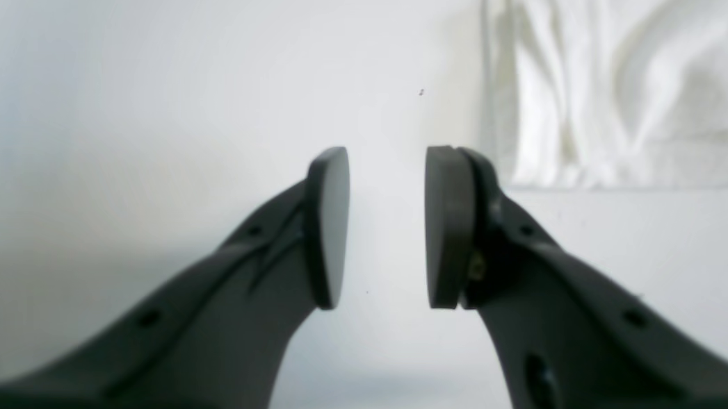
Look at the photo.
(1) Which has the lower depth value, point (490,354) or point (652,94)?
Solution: Point (652,94)
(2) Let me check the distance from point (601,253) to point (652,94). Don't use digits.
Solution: Six centimetres
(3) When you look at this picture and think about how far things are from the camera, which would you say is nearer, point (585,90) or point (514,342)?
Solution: Point (514,342)
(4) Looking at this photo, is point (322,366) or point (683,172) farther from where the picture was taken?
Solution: Point (322,366)
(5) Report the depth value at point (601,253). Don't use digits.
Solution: Fourteen centimetres
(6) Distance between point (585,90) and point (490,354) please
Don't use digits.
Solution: Twelve centimetres
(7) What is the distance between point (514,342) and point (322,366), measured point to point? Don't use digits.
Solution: Fourteen centimetres
